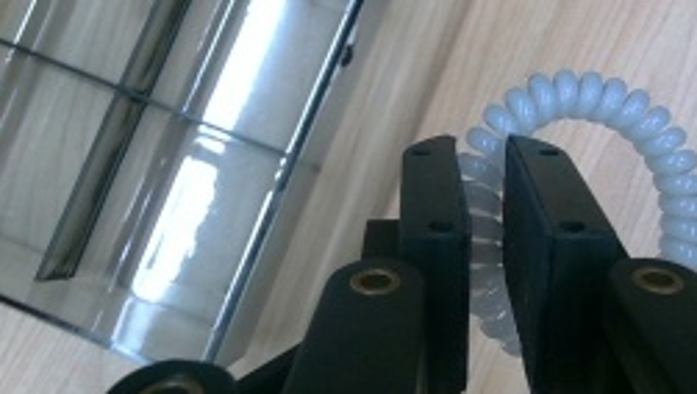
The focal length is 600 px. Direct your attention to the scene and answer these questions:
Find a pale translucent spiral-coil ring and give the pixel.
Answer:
(626, 151)

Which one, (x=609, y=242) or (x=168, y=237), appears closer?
(x=609, y=242)

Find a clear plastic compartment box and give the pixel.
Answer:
(129, 117)

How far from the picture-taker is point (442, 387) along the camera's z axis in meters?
0.085

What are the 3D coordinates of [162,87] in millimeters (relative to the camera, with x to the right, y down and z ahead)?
(-60, -36, 210)

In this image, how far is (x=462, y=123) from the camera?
0.633 ft

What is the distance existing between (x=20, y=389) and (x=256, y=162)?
0.350 ft

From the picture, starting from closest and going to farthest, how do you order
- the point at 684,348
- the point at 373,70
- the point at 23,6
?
the point at 684,348 → the point at 373,70 → the point at 23,6

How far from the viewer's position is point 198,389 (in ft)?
0.206

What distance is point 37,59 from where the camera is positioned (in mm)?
218

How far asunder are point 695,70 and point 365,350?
6.72 inches

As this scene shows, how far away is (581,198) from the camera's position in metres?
0.086

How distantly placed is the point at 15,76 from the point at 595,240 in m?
0.207

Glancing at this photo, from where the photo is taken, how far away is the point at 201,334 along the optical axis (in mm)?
203

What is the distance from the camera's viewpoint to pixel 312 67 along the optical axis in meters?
0.202

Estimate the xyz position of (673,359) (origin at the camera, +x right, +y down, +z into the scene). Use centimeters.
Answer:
(3.4, 1.7, 5.8)

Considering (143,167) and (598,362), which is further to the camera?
(143,167)

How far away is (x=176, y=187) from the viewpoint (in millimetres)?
208

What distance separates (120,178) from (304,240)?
64mm
